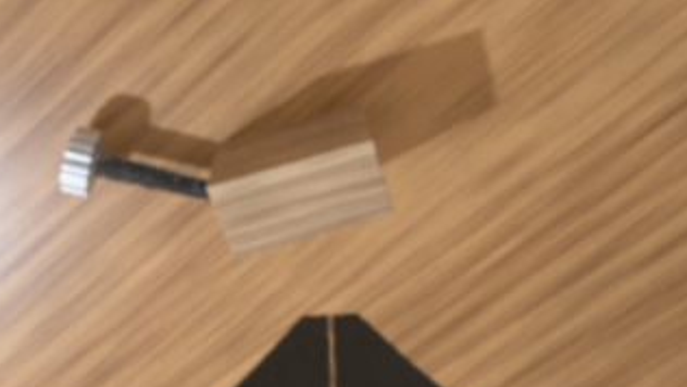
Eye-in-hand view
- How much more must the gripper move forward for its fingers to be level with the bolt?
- 111 millimetres or so.
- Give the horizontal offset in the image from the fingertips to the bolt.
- Looks like 96 millimetres to the left.
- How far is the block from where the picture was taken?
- Its depth is about 261 millimetres.
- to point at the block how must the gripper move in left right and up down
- Go 10 millimetres to the left and 8 millimetres up.
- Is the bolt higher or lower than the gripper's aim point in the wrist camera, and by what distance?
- Should be 5 millimetres up.
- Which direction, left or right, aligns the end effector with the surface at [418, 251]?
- Going by the photo, right.
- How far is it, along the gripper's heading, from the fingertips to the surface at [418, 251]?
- Approximately 137 millimetres.
